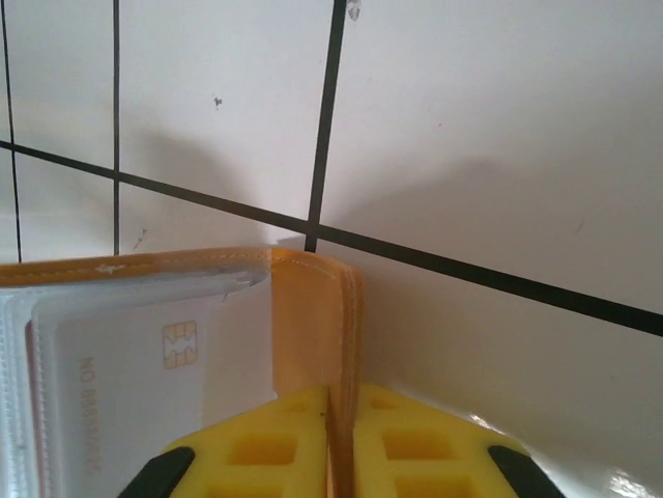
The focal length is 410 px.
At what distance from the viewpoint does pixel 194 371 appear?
110 millimetres

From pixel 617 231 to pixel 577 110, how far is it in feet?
0.078

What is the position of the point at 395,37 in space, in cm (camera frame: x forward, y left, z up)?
(9.3, -1.5, 4.9)

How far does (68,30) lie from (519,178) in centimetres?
18.8

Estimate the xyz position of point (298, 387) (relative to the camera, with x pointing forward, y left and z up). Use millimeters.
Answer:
(118, 9, -39)

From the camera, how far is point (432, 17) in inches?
3.46

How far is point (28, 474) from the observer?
3.59 inches

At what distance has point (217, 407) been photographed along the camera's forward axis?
119mm

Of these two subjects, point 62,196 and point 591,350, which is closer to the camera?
point 591,350

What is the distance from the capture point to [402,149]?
0.096 m

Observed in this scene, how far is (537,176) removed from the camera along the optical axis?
8.1 centimetres

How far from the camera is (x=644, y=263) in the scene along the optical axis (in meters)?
0.074

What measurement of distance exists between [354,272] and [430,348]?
0.087 feet

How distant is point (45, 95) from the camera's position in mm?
188

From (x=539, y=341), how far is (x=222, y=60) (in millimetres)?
115

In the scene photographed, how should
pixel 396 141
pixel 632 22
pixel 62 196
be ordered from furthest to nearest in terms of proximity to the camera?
pixel 62 196 → pixel 396 141 → pixel 632 22

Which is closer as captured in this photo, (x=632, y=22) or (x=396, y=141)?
(x=632, y=22)

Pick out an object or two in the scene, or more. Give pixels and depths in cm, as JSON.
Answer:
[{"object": "gold chip", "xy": [180, 344], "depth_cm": 10.5}]
